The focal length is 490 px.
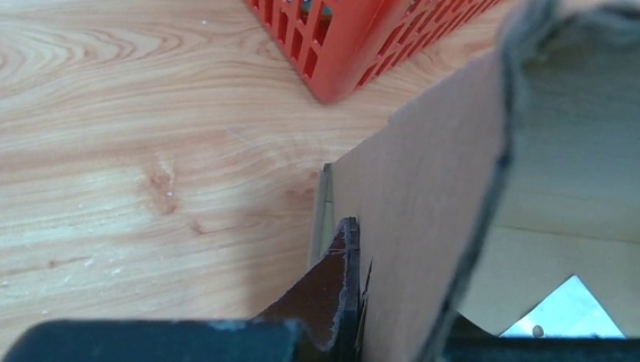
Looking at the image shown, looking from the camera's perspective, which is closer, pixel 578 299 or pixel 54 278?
pixel 54 278

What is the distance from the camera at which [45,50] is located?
0.310 metres

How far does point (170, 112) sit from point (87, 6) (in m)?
0.089

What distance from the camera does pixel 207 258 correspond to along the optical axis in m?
0.292

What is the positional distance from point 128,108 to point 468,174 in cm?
28.8

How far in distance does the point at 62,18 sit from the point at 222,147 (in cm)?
12.8

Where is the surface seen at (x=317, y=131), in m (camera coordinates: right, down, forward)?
(-0.001, -0.033, 0.325)

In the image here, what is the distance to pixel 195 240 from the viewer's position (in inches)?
11.57

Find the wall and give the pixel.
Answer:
[423,236]

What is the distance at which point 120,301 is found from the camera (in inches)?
10.96

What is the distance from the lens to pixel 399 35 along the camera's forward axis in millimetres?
247

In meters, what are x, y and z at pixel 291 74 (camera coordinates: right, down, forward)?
(-0.019, -0.073, 0.334)

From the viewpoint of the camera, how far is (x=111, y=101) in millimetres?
309

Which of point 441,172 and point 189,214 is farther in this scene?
point 189,214

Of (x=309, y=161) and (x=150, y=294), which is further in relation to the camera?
(x=309, y=161)

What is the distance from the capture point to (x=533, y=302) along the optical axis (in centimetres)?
30.8

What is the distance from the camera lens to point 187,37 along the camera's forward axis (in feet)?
1.078
